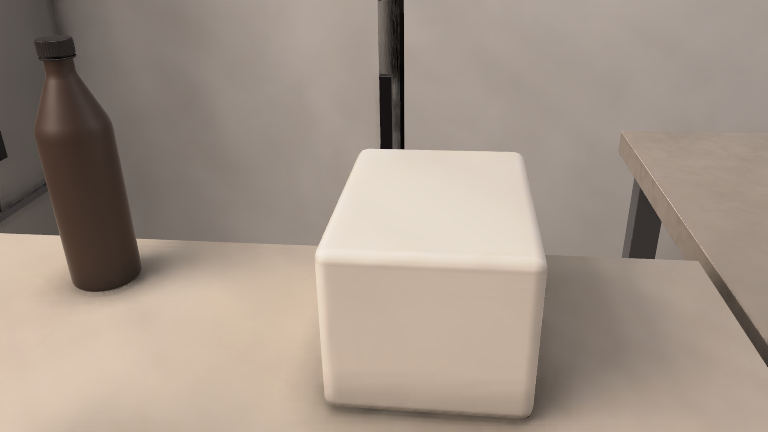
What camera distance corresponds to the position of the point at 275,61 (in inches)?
61.90

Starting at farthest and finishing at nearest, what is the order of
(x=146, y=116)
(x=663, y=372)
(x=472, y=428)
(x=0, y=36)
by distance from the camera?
(x=146, y=116)
(x=0, y=36)
(x=663, y=372)
(x=472, y=428)

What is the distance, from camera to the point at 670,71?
1.475 meters

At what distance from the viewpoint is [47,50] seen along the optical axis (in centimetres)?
57.6

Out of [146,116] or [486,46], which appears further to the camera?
[146,116]

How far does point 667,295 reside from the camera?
64.1cm

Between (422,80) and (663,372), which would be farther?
(422,80)

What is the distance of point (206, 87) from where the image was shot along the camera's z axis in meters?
1.621

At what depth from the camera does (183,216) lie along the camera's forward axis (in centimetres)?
178.9

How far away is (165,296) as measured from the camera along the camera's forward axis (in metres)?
0.655

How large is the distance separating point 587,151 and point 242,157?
0.872 meters

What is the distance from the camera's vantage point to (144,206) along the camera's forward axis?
5.871 feet

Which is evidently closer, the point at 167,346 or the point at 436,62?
the point at 167,346

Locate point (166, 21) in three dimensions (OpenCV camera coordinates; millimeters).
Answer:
(-524, -469, 1562)

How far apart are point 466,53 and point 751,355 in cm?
108.6

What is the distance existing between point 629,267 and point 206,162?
1.268 meters

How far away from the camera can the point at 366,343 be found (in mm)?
469

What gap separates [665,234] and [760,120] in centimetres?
34.3

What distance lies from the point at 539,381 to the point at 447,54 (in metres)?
1.115

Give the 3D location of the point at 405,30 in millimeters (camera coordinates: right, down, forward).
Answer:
(50, -431, 1505)

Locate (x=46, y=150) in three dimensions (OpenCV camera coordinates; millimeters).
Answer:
(-312, -60, 598)

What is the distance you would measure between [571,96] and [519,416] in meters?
1.179

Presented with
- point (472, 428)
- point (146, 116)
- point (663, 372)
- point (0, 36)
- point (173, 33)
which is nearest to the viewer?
point (472, 428)
